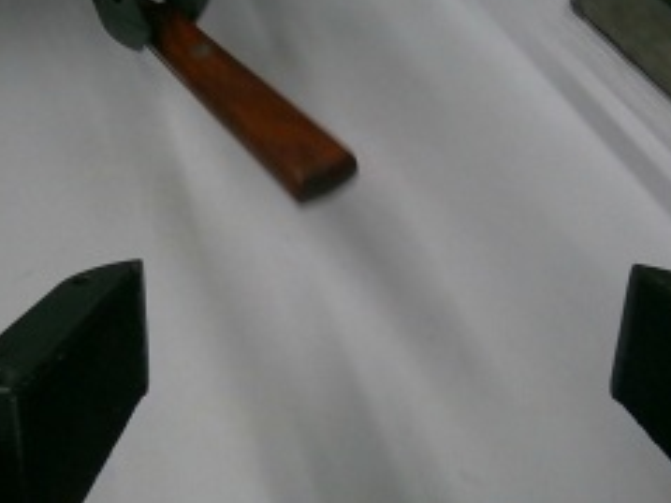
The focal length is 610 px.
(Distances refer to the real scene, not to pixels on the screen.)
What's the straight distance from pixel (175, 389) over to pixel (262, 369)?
approximately 2.5 cm
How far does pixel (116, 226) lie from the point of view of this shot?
approximately 20.9 cm
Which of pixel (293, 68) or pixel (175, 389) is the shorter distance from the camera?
pixel (175, 389)
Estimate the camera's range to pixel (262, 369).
approximately 17.4 cm
